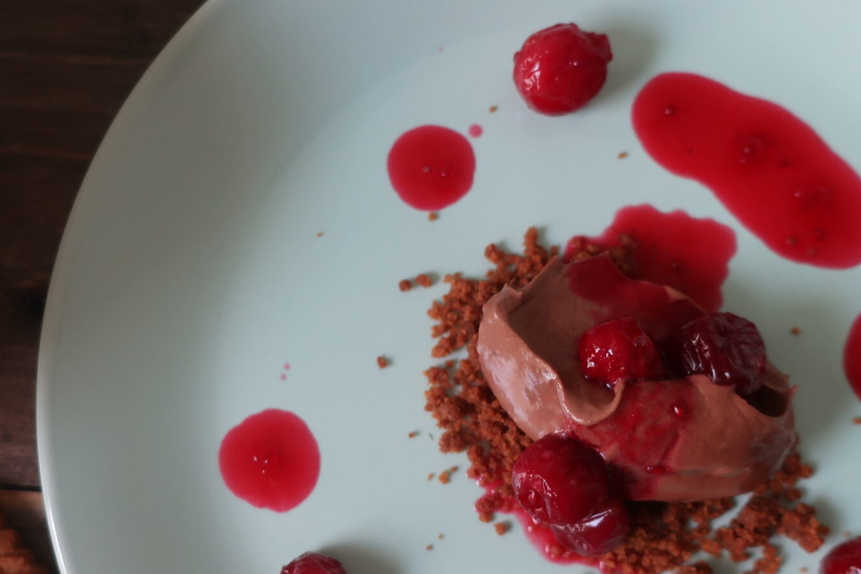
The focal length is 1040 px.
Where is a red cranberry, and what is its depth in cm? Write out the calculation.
Location: (571, 494)
Endpoints: (528, 445), (616, 545)
Size in the image = √((616 - 528)² + (545 - 445)²) = 133 px
True size ≈ 2.1 cm
Depth = focal length × true size / size in the image = 1040 × 2.1 / 133 = 16.4 cm
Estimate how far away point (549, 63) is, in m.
0.17
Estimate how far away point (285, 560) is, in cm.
18.0
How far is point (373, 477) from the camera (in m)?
0.18
